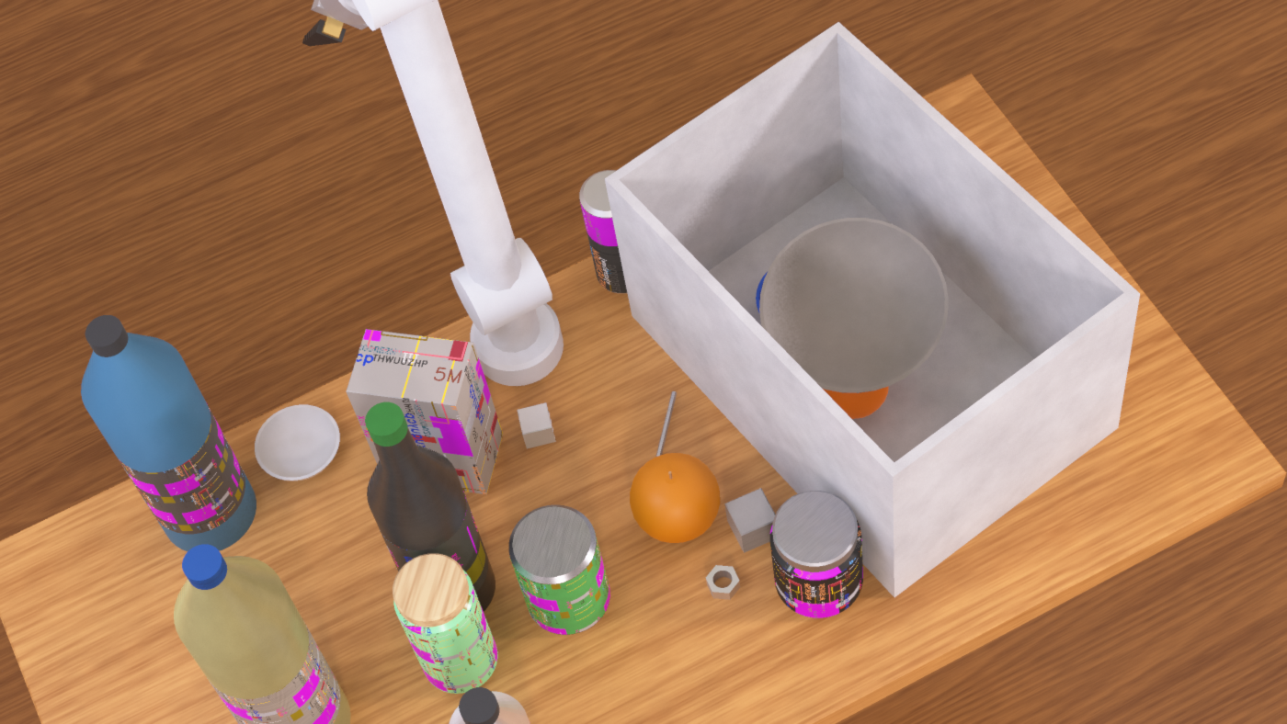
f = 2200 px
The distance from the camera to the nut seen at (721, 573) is 1.92 meters.
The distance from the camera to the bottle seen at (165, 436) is 1.82 meters.
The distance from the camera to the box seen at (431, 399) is 1.86 meters.
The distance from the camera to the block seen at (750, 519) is 1.91 meters.
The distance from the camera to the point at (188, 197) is 3.16 meters.
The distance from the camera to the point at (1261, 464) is 1.93 meters.
